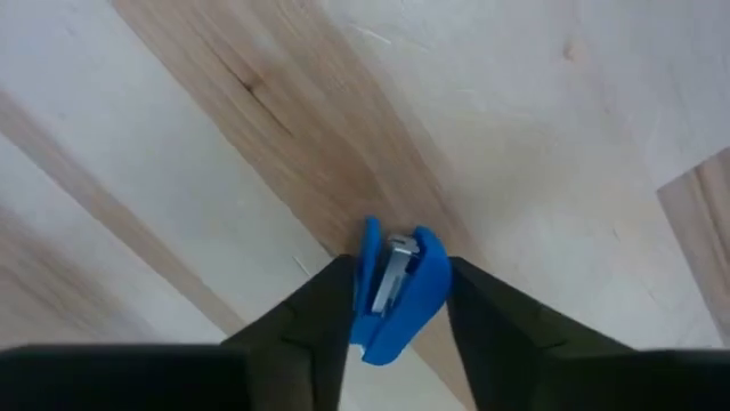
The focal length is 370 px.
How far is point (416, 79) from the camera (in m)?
0.095
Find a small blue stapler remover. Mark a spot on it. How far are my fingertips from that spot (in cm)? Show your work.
Where the fingertips would meet: at (404, 271), depth ≈ 10.9 cm
Small blue stapler remover: at (404, 268), depth ≈ 9.8 cm
Forward = object depth - fingertip depth = 9.8 - 10.9 = -1.1 cm
Right of the fingertips ≈ -0.1 cm
Down from the fingertips ≈ -0.3 cm
Straight-line distance = sqrt(forward^2 + right^2 + down^2) = sqrt((-1.1)^2 + (-0.1)^2 + (-0.3)^2) = 1.1 cm
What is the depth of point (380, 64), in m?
0.093
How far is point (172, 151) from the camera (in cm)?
9.7
